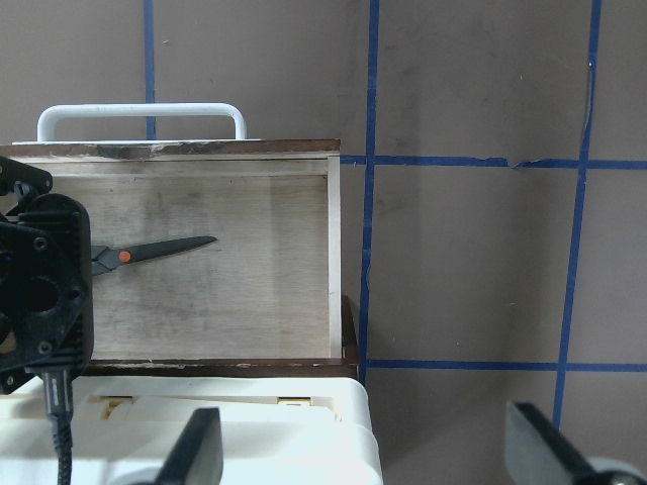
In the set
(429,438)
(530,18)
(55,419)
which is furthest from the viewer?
(429,438)

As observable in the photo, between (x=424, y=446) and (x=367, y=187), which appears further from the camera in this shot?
(x=424, y=446)

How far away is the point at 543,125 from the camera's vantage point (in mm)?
511

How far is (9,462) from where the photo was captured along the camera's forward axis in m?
0.24

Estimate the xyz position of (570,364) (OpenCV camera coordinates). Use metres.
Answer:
(0.289, 0.141, 0.551)

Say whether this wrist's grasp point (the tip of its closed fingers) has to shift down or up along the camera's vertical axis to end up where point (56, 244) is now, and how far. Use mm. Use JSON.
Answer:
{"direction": "up", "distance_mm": 58}

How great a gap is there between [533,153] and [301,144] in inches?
11.89

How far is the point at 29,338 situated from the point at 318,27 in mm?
408

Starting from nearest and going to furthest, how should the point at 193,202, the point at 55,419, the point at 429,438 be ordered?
1. the point at 55,419
2. the point at 193,202
3. the point at 429,438

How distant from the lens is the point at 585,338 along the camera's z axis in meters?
0.55

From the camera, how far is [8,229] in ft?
0.76

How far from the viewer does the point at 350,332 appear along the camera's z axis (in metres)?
0.41

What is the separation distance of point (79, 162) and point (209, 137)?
17.0 centimetres

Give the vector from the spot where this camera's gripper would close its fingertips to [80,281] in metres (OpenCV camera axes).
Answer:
(-0.137, -0.039, 0.080)

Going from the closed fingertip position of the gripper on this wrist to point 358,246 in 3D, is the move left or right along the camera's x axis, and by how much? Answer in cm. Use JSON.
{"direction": "right", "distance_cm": 2.6}

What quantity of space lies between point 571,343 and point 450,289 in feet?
0.52

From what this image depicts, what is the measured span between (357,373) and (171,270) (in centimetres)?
19.0

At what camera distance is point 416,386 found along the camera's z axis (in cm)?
55.7

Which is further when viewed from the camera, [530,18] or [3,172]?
[530,18]

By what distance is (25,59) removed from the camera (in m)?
0.51

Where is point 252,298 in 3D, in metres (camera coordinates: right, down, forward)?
(-0.064, 0.048, 0.416)

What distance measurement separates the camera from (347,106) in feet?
1.67

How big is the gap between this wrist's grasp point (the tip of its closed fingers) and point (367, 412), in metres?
0.15

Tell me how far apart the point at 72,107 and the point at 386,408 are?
0.45 meters

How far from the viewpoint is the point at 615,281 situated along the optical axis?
1.759ft

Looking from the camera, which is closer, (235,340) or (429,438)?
(235,340)

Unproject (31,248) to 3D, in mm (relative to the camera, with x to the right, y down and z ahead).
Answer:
(-146, 2, 233)
